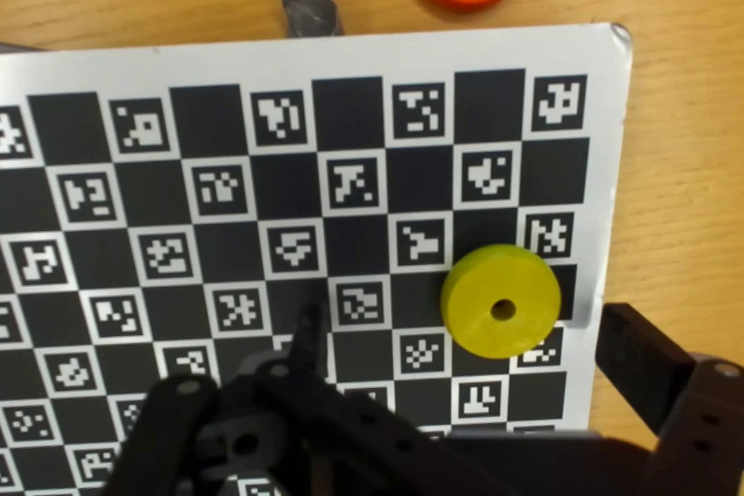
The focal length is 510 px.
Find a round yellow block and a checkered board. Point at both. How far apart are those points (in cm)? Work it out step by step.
Round yellow block: at (488, 278), depth ~ 15.3 cm
Checkered board: at (132, 63), depth ~ 14.0 cm
Gap in the image plane ~ 11.7 cm
Depth gap = 15.3 - 14.0 = 1.3 cm
Distance = sqrt(gap in the image plane**2 + depth gap**2) = sqrt(11.7**2 + 1.3**2) = 11.8 cm
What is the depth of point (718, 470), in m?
0.078
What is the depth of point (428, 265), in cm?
16.2
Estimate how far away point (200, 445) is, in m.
0.097
